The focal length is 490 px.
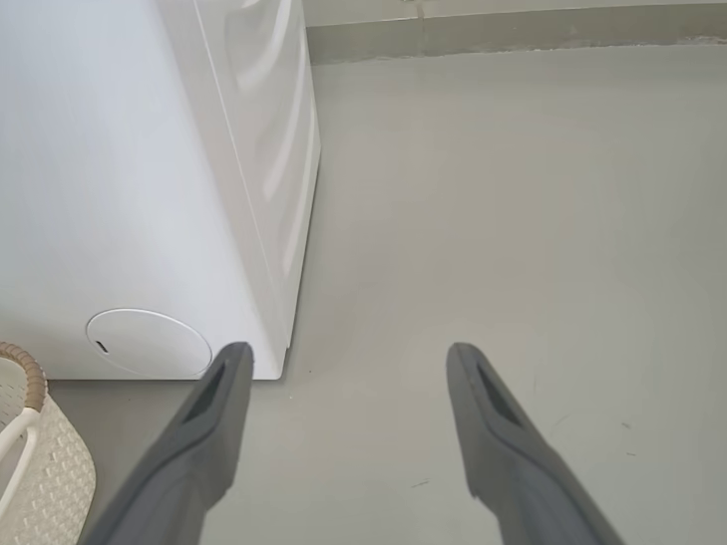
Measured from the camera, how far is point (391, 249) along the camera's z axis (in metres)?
0.575

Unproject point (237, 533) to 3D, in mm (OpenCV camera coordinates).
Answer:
(-98, 204, 371)

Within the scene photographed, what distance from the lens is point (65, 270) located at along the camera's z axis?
0.337 m

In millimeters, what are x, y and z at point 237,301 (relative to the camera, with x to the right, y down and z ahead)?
(-94, 22, 359)

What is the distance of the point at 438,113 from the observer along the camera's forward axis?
0.772 metres

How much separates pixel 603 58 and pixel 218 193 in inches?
31.93

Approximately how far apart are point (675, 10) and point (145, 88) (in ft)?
3.123

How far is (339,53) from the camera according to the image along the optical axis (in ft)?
2.952

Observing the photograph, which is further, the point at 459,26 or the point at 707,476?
the point at 459,26

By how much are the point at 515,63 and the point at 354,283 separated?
56.3cm

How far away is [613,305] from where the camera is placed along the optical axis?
1.639 ft

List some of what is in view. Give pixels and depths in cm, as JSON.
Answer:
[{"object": "washing machine", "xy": [96, 169], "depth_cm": 27.3}]

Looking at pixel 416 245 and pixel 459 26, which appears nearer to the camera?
pixel 416 245

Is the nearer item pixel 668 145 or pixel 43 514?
pixel 43 514

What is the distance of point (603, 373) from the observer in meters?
0.450

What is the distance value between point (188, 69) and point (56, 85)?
6.8cm

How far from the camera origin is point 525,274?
0.535 meters

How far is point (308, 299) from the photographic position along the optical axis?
528 millimetres
